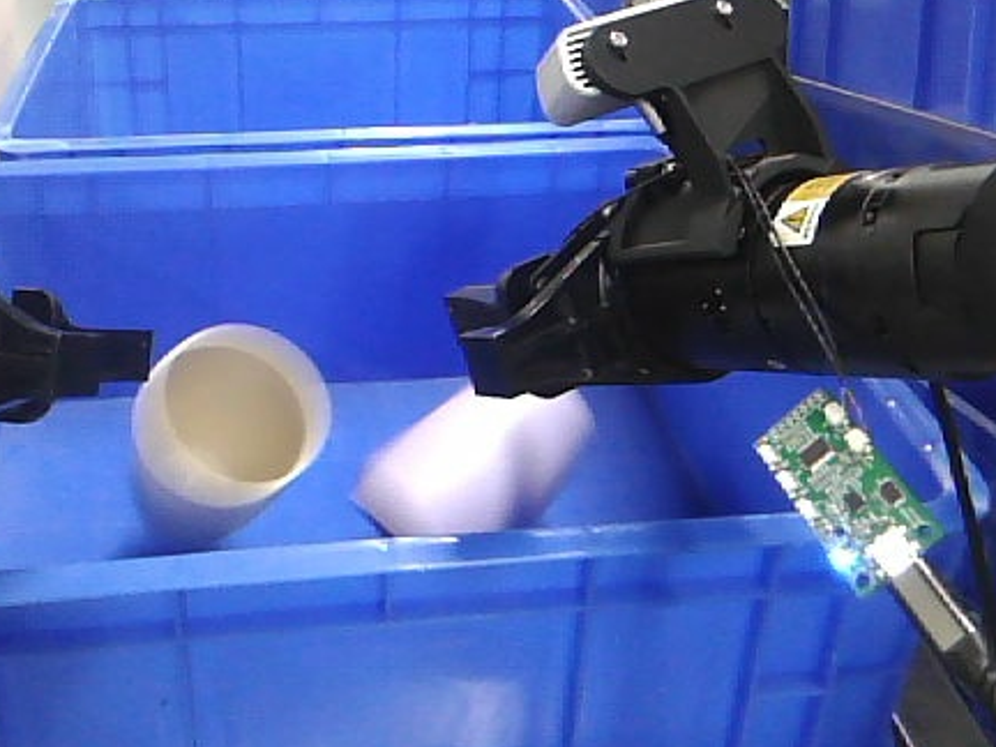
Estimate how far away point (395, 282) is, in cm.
68.7
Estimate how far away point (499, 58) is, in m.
1.00
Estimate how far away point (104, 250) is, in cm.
65.5
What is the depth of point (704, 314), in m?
0.34
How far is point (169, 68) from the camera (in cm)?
97.3
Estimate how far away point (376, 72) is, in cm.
99.5
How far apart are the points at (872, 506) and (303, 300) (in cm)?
44.0
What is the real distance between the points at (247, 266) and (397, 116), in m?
0.37
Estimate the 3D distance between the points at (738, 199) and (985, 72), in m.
0.49
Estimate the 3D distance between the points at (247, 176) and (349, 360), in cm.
14.0
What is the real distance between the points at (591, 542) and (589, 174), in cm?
31.9
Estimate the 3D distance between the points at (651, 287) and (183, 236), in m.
0.36
